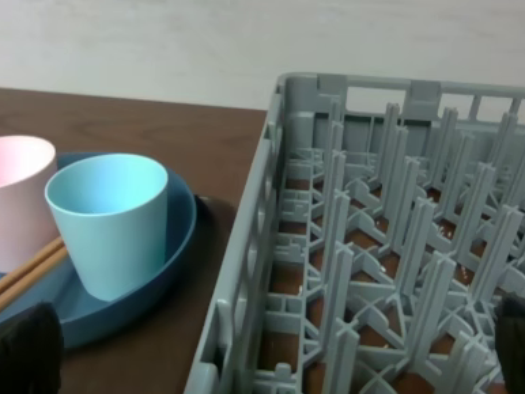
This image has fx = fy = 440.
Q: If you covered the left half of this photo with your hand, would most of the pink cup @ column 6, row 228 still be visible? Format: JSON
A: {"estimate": "no"}
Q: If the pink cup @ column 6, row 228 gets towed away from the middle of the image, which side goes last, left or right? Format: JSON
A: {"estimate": "right"}
